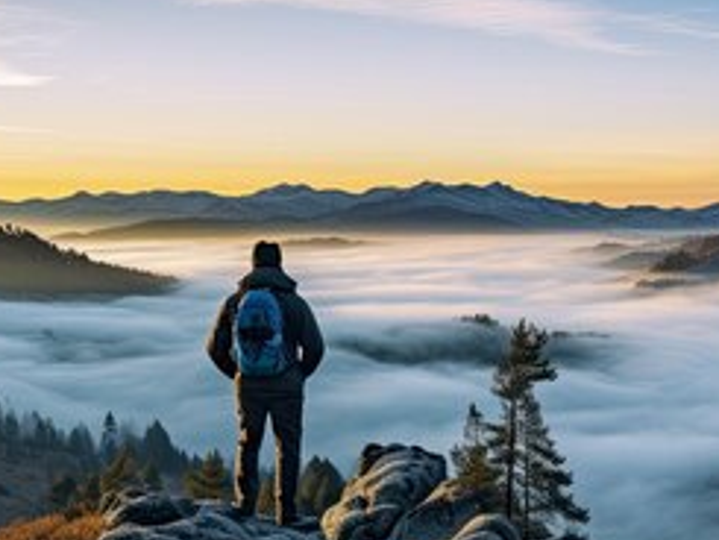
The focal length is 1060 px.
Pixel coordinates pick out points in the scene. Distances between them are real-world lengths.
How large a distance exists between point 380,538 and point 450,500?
3.26 meters

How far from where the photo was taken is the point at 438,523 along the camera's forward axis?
41.7 meters

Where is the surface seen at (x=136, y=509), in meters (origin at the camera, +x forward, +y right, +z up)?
(16.52, -3.28, -3.59)

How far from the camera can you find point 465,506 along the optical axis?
42.5 m

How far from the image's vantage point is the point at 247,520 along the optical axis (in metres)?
17.4

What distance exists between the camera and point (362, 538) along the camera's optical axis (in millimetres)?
43804

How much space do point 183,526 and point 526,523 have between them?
1278 inches

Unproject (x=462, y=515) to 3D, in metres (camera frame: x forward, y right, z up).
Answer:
(42.25, 4.18, -9.81)

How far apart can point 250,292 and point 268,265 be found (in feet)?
2.19

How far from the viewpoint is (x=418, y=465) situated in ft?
164

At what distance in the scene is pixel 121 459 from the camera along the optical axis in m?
68.6

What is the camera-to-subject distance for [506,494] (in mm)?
45255

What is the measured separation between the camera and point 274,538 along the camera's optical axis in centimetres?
1637

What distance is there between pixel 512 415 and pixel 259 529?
31.5 m

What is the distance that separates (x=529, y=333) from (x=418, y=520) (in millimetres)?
11549

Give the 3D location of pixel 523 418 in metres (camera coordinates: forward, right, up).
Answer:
(46.98, 7.42, -6.67)

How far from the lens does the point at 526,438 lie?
4691 centimetres
